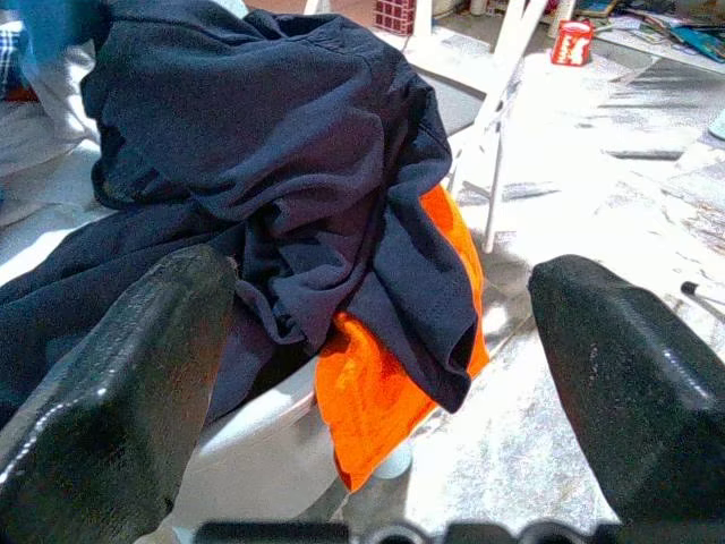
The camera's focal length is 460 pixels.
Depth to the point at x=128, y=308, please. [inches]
2.7 in
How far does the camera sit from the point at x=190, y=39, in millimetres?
195 mm
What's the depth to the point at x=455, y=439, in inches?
30.4 in
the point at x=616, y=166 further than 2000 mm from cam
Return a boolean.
false
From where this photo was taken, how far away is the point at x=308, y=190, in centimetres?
20.7 cm
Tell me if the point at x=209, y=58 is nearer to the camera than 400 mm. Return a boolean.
true
